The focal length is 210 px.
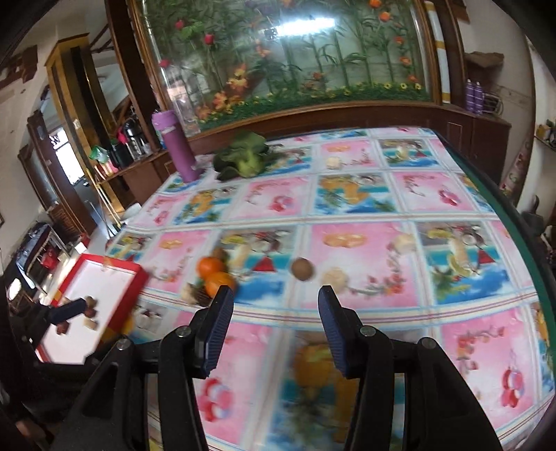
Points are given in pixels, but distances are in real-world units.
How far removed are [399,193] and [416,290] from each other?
18.3 cm

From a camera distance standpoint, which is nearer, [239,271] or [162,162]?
[239,271]

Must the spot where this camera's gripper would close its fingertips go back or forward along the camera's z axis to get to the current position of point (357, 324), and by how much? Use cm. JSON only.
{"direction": "back", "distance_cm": 4.9}

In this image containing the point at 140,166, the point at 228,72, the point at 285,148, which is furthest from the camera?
the point at 140,166

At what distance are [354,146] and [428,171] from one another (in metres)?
0.19

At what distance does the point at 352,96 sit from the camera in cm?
101.8

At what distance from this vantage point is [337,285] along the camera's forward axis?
0.21 meters

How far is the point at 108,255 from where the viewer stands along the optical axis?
37.1cm

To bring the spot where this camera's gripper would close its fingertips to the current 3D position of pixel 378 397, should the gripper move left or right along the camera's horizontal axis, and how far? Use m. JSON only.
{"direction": "right", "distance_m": 0.028}

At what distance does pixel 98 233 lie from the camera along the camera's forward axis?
2478 millimetres

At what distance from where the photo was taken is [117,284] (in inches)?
11.67

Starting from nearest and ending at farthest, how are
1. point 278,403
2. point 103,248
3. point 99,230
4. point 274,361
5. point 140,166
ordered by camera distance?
point 278,403
point 274,361
point 140,166
point 103,248
point 99,230

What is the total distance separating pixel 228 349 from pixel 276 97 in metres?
1.37

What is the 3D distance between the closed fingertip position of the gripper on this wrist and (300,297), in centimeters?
9.6

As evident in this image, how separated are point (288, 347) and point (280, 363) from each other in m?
0.02

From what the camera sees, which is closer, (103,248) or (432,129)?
(432,129)

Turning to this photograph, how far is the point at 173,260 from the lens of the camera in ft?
1.03

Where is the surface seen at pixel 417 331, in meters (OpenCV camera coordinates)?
(0.131, 0.089, 0.151)

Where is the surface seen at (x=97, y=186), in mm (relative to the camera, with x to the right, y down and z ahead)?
(-1754, -475, 1532)

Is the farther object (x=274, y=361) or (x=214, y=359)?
(x=274, y=361)

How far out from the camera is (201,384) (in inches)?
6.36

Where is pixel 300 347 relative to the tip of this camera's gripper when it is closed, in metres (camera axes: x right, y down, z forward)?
(0.021, 0.067, 0.046)

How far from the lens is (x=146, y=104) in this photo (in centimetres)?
120.6

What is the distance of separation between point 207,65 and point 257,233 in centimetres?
135.9

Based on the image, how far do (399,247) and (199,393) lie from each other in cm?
26.8

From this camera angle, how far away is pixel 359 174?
0.37 m

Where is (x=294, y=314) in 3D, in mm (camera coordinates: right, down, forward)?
(19, 81, 204)
